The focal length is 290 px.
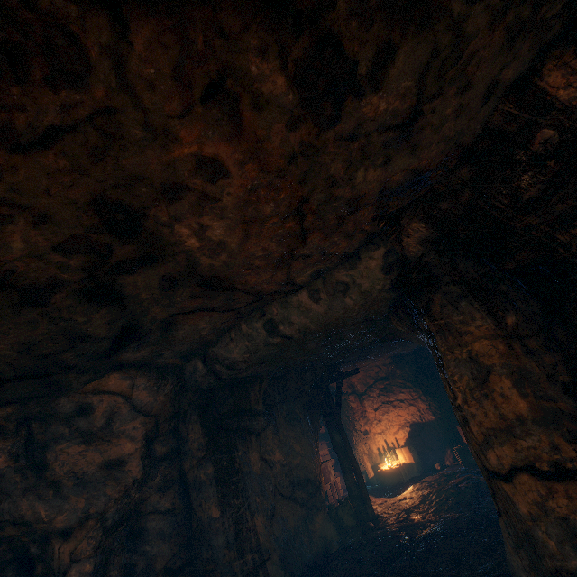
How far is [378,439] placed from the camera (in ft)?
44.2

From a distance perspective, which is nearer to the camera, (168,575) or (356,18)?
(356,18)

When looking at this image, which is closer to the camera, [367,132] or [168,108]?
[168,108]

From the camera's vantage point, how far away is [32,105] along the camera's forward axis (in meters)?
1.79

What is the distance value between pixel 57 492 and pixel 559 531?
24.4ft

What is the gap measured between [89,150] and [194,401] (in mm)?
6167

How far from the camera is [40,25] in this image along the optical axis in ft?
5.03

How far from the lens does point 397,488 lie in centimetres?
1125

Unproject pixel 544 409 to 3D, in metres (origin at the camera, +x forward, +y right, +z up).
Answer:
(3.24, 2.87, -1.36)

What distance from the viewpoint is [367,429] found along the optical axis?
13805 mm

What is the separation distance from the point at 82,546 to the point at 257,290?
209 inches

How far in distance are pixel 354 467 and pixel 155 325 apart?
25.4 ft

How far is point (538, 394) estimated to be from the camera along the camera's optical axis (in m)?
3.36

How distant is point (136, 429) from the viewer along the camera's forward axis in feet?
20.4

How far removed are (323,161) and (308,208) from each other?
2.28ft

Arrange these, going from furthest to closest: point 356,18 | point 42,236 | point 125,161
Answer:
point 42,236
point 125,161
point 356,18

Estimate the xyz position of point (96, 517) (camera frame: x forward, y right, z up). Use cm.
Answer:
(529, -351, -419)

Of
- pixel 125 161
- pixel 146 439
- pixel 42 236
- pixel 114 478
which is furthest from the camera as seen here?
pixel 146 439

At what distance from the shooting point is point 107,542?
17.6 feet

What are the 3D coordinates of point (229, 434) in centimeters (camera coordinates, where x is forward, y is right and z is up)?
(701, -143, -354)

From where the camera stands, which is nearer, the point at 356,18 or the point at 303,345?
the point at 356,18

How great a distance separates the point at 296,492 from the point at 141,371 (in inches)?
209

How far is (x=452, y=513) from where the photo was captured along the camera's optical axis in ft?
24.6
